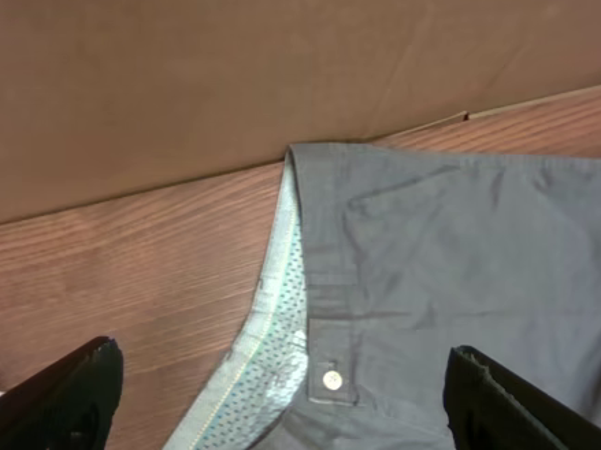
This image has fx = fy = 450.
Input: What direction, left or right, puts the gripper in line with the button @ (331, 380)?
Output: right
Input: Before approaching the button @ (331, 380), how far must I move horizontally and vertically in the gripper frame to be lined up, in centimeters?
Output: right: 4.0; down: 23.6
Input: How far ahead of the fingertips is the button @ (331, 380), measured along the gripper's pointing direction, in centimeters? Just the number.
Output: 20.9
